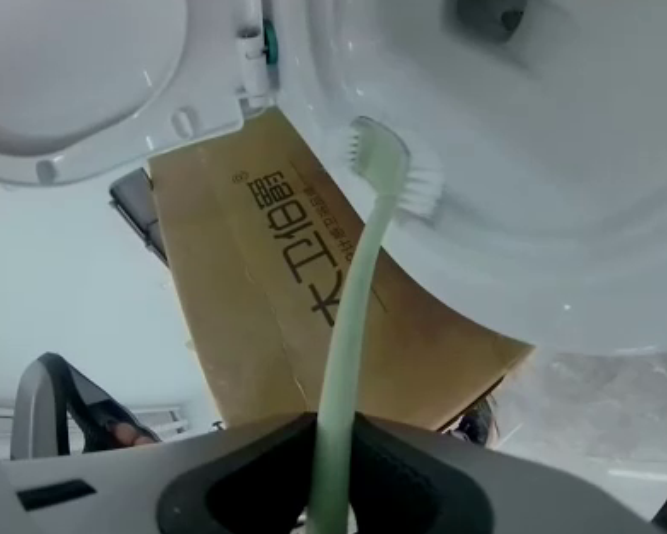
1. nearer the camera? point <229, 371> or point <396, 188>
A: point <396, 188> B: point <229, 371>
A
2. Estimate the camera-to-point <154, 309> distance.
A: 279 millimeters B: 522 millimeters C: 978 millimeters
C
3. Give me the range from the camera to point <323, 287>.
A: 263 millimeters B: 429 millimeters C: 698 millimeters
B
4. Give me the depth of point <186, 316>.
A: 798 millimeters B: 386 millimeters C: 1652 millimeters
B
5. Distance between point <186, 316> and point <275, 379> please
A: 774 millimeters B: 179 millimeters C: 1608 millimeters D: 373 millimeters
B
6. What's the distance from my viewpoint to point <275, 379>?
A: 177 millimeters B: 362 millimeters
B
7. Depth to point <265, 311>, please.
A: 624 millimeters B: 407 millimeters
B
